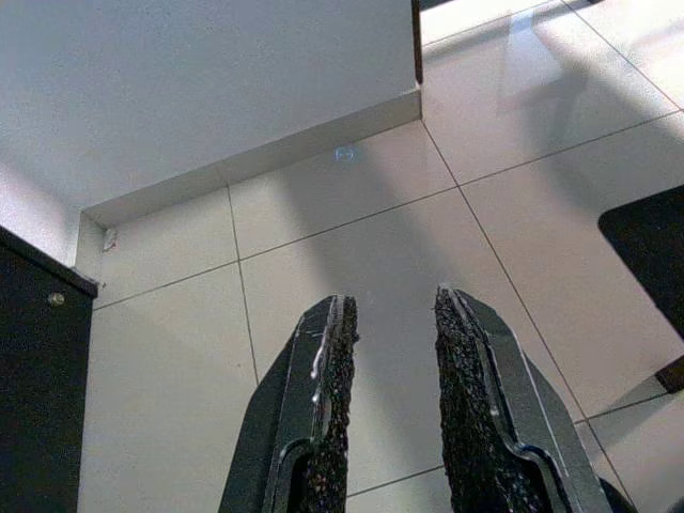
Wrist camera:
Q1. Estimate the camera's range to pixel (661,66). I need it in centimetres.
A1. 106.8

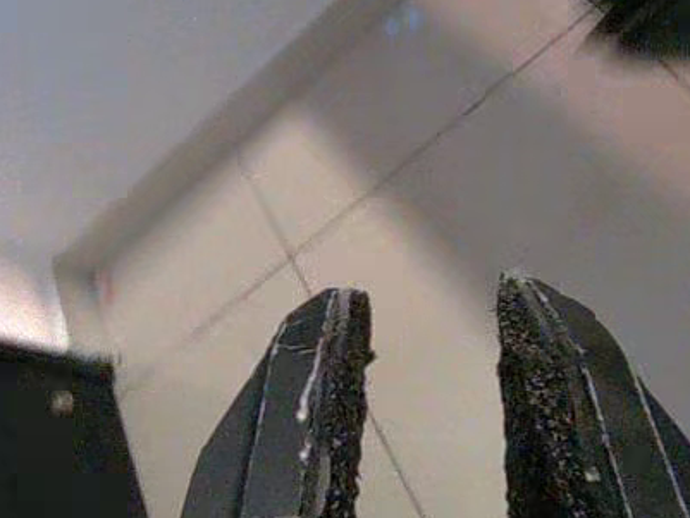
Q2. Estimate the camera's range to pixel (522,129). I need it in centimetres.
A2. 91.4

